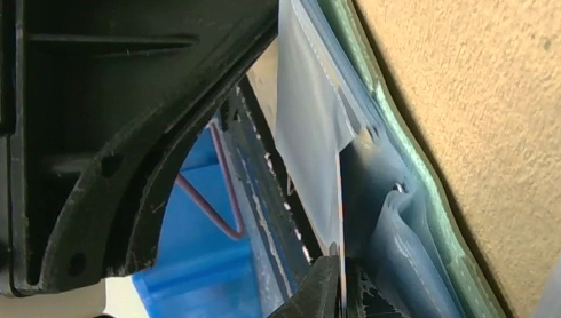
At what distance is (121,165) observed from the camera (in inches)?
6.43

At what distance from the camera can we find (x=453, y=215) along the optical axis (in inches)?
4.01

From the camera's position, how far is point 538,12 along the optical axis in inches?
2.56

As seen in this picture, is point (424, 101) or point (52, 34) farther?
point (52, 34)

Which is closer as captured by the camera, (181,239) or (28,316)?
(28,316)

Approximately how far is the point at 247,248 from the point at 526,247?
1.446ft

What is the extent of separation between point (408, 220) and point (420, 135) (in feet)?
0.070

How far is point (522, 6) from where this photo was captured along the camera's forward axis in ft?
0.223

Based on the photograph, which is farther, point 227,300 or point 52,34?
point 227,300

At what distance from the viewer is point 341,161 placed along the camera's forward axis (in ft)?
0.476

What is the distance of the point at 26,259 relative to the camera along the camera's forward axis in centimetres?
15.6

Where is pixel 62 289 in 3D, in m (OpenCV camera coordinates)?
(-0.065, 0.040, 0.158)

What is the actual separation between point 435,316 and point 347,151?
2.05 inches

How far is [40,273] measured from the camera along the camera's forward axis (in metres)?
0.157

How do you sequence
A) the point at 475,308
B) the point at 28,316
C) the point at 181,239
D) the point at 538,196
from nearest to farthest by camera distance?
the point at 538,196 < the point at 475,308 < the point at 28,316 < the point at 181,239

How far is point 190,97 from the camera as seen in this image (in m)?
0.165

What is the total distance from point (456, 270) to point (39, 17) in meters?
0.143

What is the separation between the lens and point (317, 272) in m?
0.121

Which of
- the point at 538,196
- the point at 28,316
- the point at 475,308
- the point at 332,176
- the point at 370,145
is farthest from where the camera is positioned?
the point at 28,316

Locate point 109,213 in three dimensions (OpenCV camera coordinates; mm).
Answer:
(-54, 18, 168)

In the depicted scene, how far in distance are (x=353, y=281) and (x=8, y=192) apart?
10.9 centimetres

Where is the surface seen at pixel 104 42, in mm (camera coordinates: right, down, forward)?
(-53, -36, 163)

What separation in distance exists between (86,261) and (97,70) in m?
0.061
